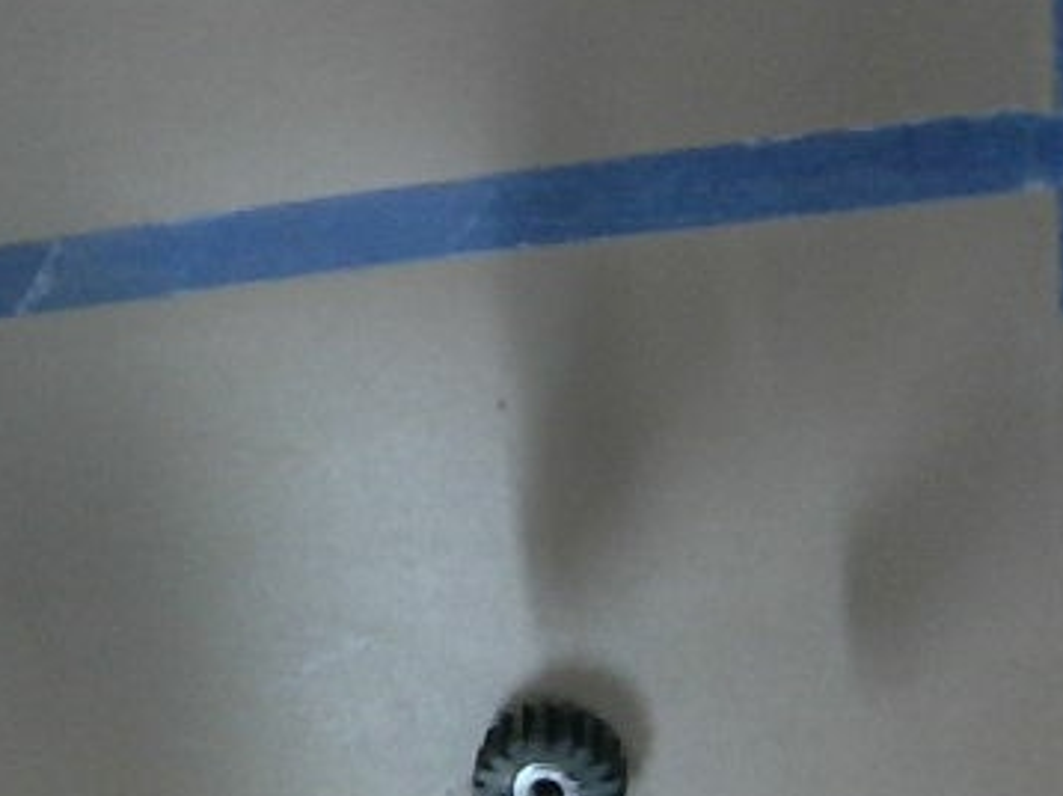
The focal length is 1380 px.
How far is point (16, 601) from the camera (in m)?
0.210
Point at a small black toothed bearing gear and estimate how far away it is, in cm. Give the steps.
Pixel: (547, 776)
Endpoints: (473, 785), (625, 785)
Apparent size = 625 - 473 = 152 px
Real size: about 2.2 cm
Distance = focal length * real size / apparent size = 1380 * 2.2 / 152 = 20.0 cm
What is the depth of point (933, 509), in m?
0.181
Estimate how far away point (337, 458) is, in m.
0.194
